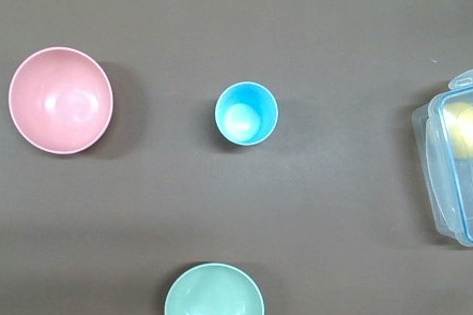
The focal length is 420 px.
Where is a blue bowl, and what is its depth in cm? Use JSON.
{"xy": [247, 106], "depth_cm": 57.5}
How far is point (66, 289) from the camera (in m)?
0.61
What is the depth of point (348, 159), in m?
0.59
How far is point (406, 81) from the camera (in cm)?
58.2
